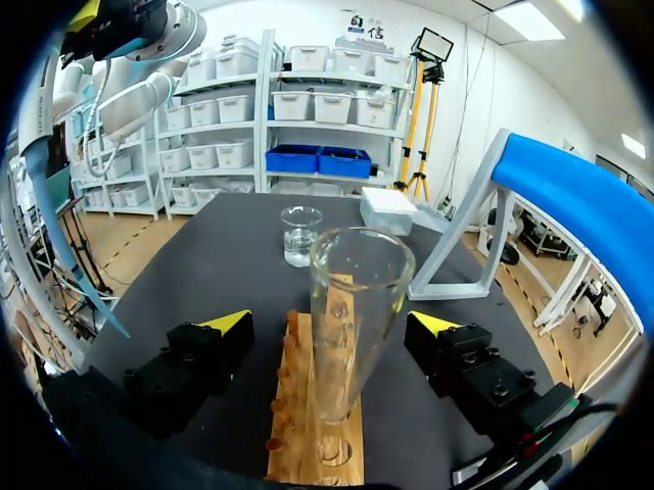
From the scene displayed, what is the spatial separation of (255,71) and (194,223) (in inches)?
72.00

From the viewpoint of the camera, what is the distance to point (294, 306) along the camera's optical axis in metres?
0.281

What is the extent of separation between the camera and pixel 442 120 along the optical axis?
186.5 centimetres

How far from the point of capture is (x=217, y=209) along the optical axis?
51.4cm

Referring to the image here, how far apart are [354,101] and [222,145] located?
3.830 ft

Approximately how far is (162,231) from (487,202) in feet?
12.693

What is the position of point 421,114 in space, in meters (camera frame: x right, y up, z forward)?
(0.927, 1.273, 1.820)

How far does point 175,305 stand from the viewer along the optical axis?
245 millimetres

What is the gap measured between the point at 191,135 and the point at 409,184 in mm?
2479

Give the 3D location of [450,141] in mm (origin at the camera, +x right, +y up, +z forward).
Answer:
(1327, 1086, 1974)

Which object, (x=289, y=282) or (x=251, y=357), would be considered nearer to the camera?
(x=251, y=357)

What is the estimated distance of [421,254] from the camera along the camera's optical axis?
410 millimetres

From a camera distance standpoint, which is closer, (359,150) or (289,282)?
(289,282)

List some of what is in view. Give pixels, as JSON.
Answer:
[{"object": "test tube", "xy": [353, 307]}, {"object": "beaker", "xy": [300, 234]}]

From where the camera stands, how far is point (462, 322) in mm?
260

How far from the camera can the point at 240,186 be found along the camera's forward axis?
1.907 meters

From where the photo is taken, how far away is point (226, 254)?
362 millimetres

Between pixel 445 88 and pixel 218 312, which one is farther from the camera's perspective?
pixel 445 88
